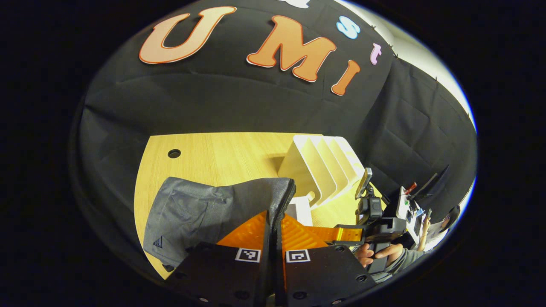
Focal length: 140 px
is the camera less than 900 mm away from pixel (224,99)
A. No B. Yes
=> B
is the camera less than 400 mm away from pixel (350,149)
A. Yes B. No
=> B
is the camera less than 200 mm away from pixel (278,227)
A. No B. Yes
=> B
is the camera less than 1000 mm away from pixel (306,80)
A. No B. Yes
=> B
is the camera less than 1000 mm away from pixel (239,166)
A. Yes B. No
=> A
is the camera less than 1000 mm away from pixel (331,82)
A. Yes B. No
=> A
